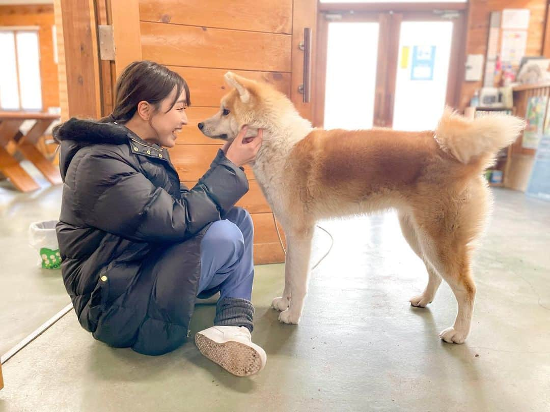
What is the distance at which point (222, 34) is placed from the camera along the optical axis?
6.60 ft

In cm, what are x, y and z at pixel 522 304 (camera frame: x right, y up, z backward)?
(122, -49, -181)

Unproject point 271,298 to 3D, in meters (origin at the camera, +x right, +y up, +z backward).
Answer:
(-0.02, -0.47, -1.88)

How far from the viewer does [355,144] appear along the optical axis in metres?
1.55

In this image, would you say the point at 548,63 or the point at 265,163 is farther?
the point at 548,63

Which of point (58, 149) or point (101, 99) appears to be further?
point (101, 99)

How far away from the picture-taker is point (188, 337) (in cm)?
149

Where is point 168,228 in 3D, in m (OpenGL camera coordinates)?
(-0.34, -0.07, -1.18)

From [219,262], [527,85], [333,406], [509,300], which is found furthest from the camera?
[527,85]

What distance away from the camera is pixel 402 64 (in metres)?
5.30

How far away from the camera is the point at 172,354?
1.37 m

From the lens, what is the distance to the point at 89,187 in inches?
44.7

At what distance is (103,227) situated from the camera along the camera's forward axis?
1.17m

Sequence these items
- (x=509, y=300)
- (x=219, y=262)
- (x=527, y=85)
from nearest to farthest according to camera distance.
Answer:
(x=219, y=262), (x=509, y=300), (x=527, y=85)

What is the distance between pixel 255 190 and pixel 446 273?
1181mm

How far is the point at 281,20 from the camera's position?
2076 mm

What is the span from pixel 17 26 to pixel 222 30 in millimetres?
9043

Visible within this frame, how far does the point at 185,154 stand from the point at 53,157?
591 centimetres

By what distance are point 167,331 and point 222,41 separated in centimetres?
154

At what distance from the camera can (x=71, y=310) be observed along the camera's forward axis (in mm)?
1716

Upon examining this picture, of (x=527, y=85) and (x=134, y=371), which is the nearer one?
(x=134, y=371)

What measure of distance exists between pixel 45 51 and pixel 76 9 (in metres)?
8.20

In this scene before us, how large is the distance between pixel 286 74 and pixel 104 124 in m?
1.25
